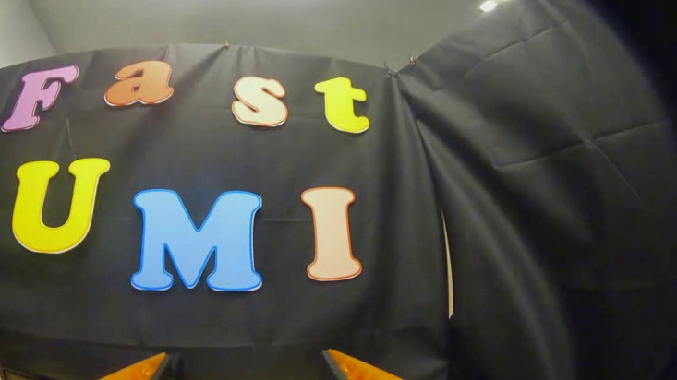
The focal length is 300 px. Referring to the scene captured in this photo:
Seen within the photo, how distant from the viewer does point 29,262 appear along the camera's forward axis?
0.440 metres

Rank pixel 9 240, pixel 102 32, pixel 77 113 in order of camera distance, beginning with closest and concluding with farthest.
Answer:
1. pixel 9 240
2. pixel 77 113
3. pixel 102 32

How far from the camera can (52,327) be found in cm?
40.5

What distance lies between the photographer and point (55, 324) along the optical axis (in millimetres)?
415

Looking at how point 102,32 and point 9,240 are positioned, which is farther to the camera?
point 102,32

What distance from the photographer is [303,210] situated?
79.5 centimetres

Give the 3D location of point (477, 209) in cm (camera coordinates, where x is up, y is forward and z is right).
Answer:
(-4.3, 74.3, 38.3)

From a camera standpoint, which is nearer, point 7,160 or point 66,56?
point 7,160

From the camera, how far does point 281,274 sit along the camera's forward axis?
0.706 m

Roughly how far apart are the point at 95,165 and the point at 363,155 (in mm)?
809

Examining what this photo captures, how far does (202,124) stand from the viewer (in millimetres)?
795

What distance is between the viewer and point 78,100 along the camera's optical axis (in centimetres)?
69.9

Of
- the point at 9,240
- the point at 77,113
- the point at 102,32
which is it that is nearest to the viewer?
the point at 9,240

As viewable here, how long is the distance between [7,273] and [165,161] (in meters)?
0.624

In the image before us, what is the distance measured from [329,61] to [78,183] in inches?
41.93

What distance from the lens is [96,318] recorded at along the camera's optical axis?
0.478 metres

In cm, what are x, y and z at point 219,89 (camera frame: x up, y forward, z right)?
(39.2, 88.2, -36.4)

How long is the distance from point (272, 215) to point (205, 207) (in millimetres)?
175

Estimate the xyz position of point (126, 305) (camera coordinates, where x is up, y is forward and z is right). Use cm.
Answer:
(-31.3, 52.5, -49.8)

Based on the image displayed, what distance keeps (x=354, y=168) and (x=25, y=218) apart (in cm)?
101.2

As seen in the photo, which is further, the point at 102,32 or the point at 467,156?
the point at 102,32

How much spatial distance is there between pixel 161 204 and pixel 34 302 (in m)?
0.499

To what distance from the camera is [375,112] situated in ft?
3.460
